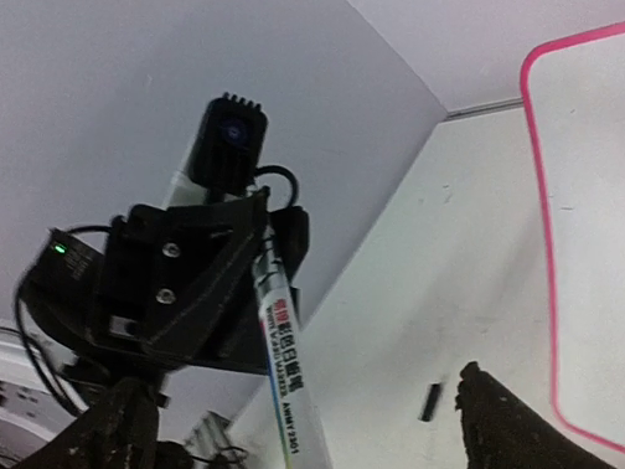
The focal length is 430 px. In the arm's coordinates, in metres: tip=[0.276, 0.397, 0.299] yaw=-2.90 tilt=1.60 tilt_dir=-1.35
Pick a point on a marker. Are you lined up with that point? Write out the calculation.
Marker: at (282, 349)
Spot straight below the gripper: below the image
Gap right in the image ≈ -0.008 m
Gap up in the image ≈ 0.021 m
Image right, in the arm's axes = (cos(yaw), sin(yaw)) = (cos(-2.90), sin(-2.90)) = (-0.971, -0.239)
Image up, in the arm's axes = (-sin(yaw), cos(yaw)) = (0.239, -0.971)
Move = gap right × image right + gap up × image up = -0.008 × (-0.971, -0.239) + 0.021 × (0.239, -0.971) = (0.013, -0.018) m
Goal = tip + move = (0.276, 0.397) + (0.013, -0.018) = (0.289, 0.379) m
Distance to move = √(0.013² + (-0.018)²) = 0.022 m
Lined up (within 0.02 m)? 0.022 ≥ 0.02, so no
